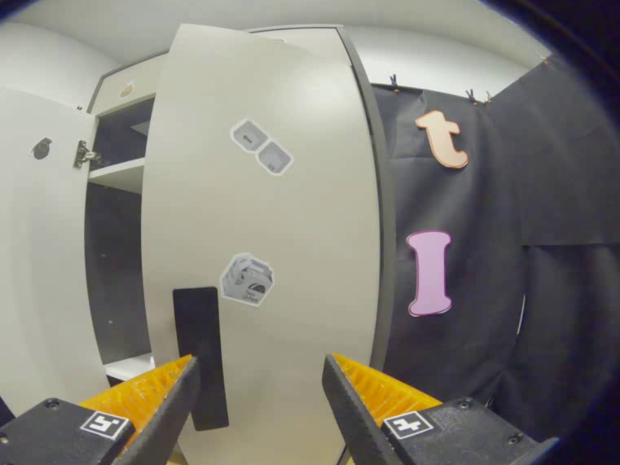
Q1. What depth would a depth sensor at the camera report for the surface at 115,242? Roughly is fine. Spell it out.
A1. forty-four centimetres

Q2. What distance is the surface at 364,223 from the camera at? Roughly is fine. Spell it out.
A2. thirty-one centimetres

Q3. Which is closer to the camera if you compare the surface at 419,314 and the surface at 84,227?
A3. the surface at 84,227

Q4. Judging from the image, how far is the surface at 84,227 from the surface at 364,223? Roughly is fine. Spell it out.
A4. forty-seven centimetres

